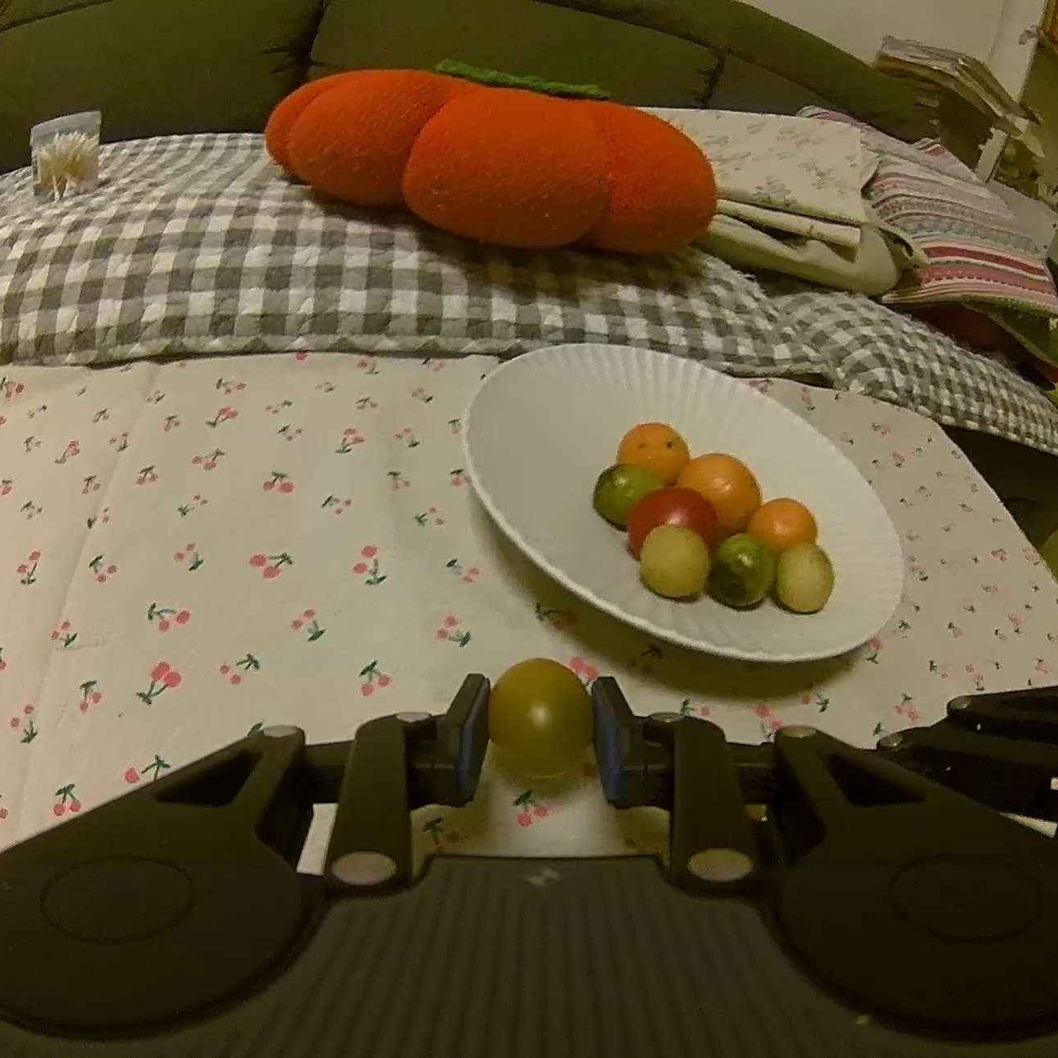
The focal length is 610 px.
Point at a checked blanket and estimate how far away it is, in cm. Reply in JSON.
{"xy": [142, 268], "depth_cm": 27.7}
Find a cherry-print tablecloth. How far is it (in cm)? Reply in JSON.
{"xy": [142, 521], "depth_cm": 21.8}
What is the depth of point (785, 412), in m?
0.324
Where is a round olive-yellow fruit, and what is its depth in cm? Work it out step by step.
Pixel: (540, 716)
Edges: (540, 658), (540, 780)
Size in pixels = 780 - 658 = 122 px
True size ≈ 3.1 cm
Depth = focal length · true size / size in pixels = 610 · 3.1 / 122 = 15.5 cm
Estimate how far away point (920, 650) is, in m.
0.266
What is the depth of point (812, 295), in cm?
55.8
